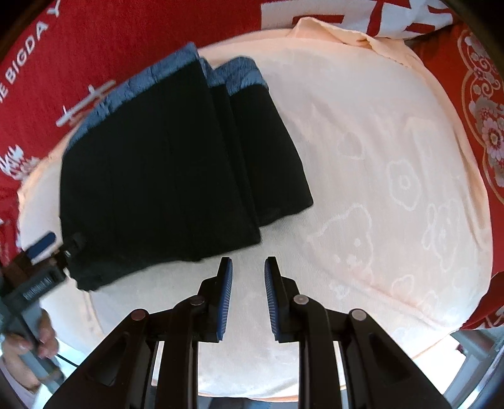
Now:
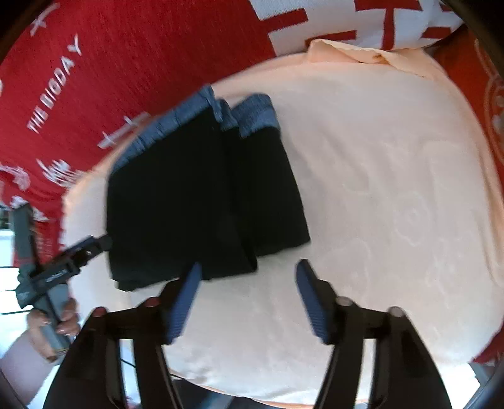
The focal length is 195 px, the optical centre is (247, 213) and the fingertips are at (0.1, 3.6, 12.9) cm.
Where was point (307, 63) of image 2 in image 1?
[294, 37]
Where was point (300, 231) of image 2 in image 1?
[305, 194]
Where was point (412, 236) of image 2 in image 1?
[406, 201]
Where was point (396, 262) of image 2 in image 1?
[394, 227]
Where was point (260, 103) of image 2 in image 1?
[247, 64]
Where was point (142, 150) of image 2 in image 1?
[106, 115]
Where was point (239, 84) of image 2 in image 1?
[221, 51]
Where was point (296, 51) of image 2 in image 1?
[282, 26]
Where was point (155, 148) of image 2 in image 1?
[122, 111]
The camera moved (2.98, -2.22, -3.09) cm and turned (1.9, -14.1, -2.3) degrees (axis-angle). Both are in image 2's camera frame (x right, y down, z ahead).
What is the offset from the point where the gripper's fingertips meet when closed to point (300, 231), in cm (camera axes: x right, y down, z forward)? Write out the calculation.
Same point in image 1: (305, 194)
Lens distortion: small
Without the rotation = (305, 194) rotated by (-1.9, 14.1, 2.3) degrees = (363, 202)
Disparity in x = 363 - 300 = 63 px
Pixels from centre = 363 - 247 = 116 px
Depth = (focal length × move right - pixels from centre × move ahead) / disparity = (195 × 2.98 - 116 × (-3.09)) / 63 = (581.1 - (-358.44)) / 63 = 939.54 / 63 = 14.9 cm
Right of the camera ≈ 4.2 cm
Down from the camera ≈ 1.3 cm
Offset = (right, down, depth) - fingertips = (4.2, 1.3, 14.9) - (0.1, 3.6, 12.9) = (4.1, -2.3, 2.0) cm
Between the fingers? no
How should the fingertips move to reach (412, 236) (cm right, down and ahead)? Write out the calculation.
Same point in image 1: (406, 201)
Lens distortion: too large to triangulate
Depth by eye ≈ 13.0 cm
Right of the camera ≈ 15.2 cm
Down from the camera ≈ 2.0 cm
Offset = (right, down, depth) - fingertips = (15.2, 2.0, 13.0) - (0.1, 3.6, 12.9) = (15.1, -1.6, 0.1) cm
Between the fingers? no
